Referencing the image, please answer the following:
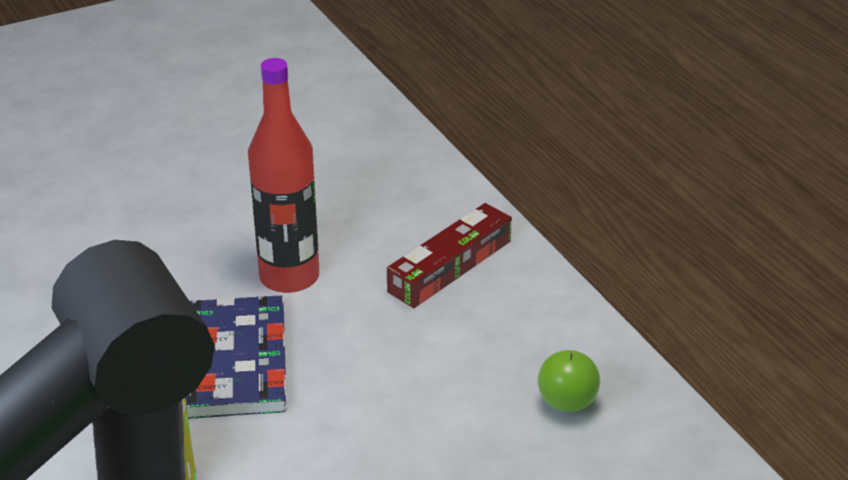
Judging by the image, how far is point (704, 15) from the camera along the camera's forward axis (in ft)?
12.95

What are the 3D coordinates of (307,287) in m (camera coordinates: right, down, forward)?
(-0.144, 0.059, 1.667)

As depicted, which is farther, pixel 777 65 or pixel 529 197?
pixel 777 65

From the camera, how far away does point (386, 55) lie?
3.76 meters

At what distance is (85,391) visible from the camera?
92.7 centimetres

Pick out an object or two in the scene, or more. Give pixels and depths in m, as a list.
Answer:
- bottle (283,190): 1.566 m
- book (242,358): 1.540 m

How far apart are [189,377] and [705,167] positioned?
2.54 m

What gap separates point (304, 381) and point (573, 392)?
0.31 m

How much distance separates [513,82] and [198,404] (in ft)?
7.54

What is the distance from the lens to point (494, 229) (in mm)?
1698

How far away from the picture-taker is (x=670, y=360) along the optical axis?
278.1cm

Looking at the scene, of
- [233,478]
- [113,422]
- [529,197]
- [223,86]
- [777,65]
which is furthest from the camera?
[777,65]

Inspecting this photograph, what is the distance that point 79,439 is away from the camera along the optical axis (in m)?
1.47

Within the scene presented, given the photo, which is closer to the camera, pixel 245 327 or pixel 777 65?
pixel 245 327

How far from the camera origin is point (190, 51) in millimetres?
2125

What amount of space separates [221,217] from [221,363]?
303 mm

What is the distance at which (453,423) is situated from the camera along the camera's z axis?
1486 mm

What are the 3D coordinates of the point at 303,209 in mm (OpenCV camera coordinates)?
(-142, -36, 1595)
